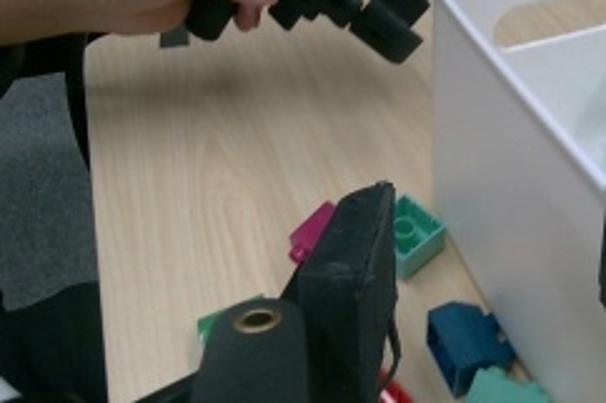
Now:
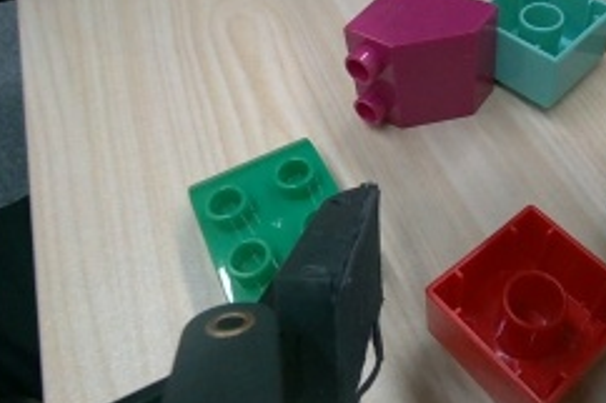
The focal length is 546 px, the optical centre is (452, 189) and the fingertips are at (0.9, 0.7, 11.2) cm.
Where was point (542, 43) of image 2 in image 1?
[399, 245]
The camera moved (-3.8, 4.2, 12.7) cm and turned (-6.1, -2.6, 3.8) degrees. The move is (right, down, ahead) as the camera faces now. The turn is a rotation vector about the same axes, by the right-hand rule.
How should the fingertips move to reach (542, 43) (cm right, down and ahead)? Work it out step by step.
Same point in image 1: (399, 245)
Lens distortion: small
With the camera's turn undone = (399, 245) rotated by (6.1, 2.6, -3.8) degrees = (426, 189)
Parallax in y = 189 - 43 = 146 px
Pixels from centre = 189 - 189 = 0 px
Depth = (focal length * move down - pixels from centre * move ahead) / parallax = (546 * 4.2 - 0 * 12.7) / 146 = (2293.2 - 0) / 146 = 2293.2 / 146 = 15.7 cm
Right of the camera = (x - centre x) * depth / focal length = (542 - 452) * 15.7 / 546 = 2.6 cm
Down from the camera = (y - centre y) * depth / focal length = (43 - 189) * 15.7 / 546 = -4.2 cm
Offset = (right, down, depth) - fingertips = (2.6, -4.2, 15.7) - (0.9, 0.7, 11.2) = (1.7, -4.9, 4.5) cm
Would the fingertips close on that exact spot? no
